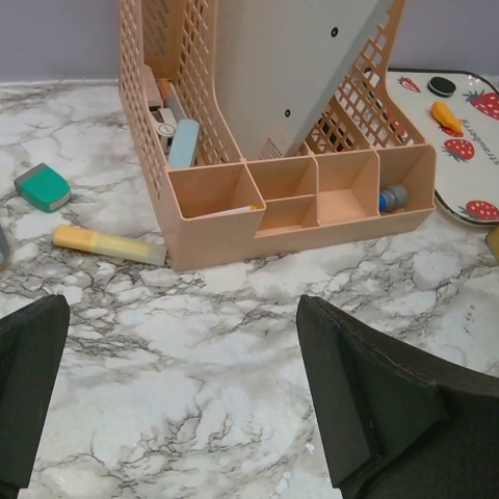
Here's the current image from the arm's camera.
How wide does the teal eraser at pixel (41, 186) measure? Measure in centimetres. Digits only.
5.6
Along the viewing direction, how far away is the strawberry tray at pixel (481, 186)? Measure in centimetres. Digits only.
58.5
